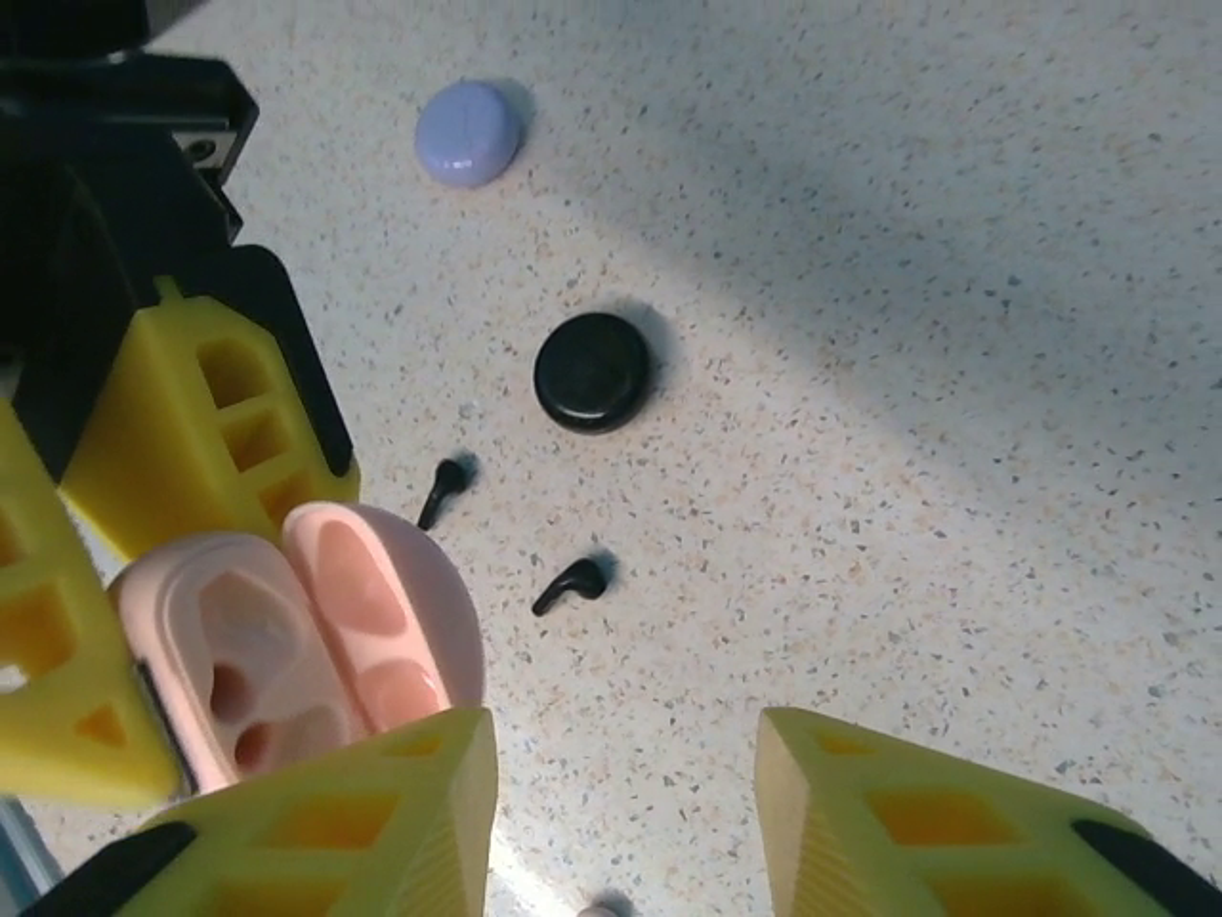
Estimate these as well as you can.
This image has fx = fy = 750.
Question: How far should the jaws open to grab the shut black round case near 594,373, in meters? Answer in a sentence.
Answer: The estimated width of the shut black round case near 594,373 is 0.047 m.

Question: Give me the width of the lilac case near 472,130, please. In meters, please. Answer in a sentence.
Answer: The lilac case near 472,130 is approximately 0.049 m in width.

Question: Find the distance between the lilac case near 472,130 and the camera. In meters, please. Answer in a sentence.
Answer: Along the camera's viewing axis, the lilac case near 472,130 is 0.330 m out.

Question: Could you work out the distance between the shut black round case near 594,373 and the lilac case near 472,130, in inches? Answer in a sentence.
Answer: Measured point to point, the shut black round case near 594,373 and the lilac case near 472,130 are 5.2 in apart.

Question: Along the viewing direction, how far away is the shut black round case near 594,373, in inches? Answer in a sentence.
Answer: Relative to the camera, the shut black round case near 594,373 sits at a depth of 11.3 in.

